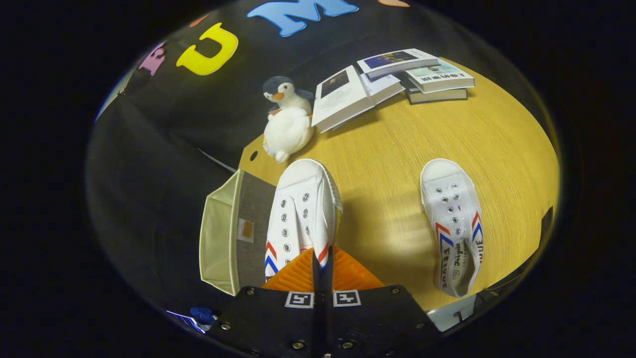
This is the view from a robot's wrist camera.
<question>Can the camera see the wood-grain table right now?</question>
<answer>yes</answer>
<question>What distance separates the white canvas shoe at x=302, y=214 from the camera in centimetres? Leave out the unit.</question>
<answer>14.7</answer>
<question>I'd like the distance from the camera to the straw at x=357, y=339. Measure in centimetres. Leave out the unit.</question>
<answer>not found</answer>
